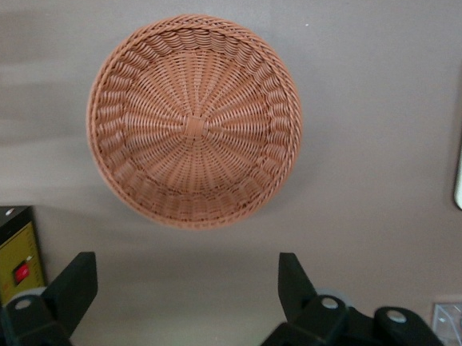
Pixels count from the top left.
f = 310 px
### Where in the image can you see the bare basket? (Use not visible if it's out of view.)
<193, 120>

